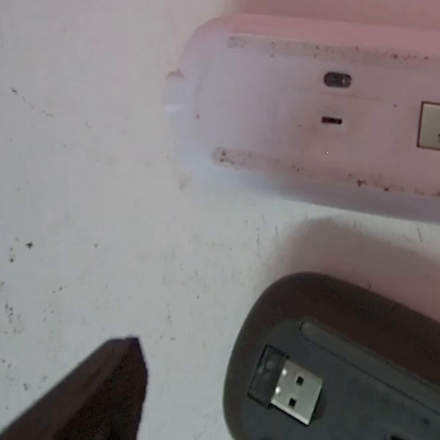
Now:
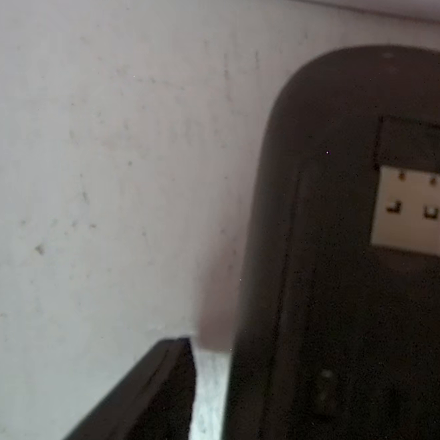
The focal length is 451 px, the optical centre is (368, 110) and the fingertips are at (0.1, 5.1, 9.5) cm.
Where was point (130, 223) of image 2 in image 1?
[195, 337]
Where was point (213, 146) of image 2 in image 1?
[248, 286]
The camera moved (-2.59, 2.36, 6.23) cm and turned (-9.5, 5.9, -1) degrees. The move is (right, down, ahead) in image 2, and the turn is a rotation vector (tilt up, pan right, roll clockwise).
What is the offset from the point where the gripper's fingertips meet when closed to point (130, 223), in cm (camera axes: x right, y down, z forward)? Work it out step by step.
Match in image 1: (195, 337)
Lens distortion: small, but non-square pixels can throw off triangulation
Depth ≈ 10.3 cm
Right of the camera ≈ -5.4 cm
Down from the camera ≈ 2.4 cm
From the fingertips = (right, down, depth) - fingertips = (-5.4, 2.4, 10.3) - (0.1, 5.1, 9.5) = (-5.5, -2.7, 0.8) cm
If I closed now, would that point be between the fingertips? no
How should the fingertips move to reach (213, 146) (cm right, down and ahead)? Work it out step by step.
Match in image 1: (248, 286)
Lens distortion: small, but non-square pixels can throw off triangulation
Depth ≈ 9.9 cm
Right of the camera = (x - centre x) * depth / focal length = (213 - 368) * 9.9 / 451 = -3.4 cm
Down from the camera = (y - centre y) * depth / focal length = (146 - 110) * 9.9 / 451 = 0.8 cm
From the fingertips = (right, down, depth) - fingertips = (-3.4, 0.8, 9.9) - (0.1, 5.1, 9.5) = (-3.5, -4.3, 0.4) cm
If I closed now, would that point be between the fingertips? no
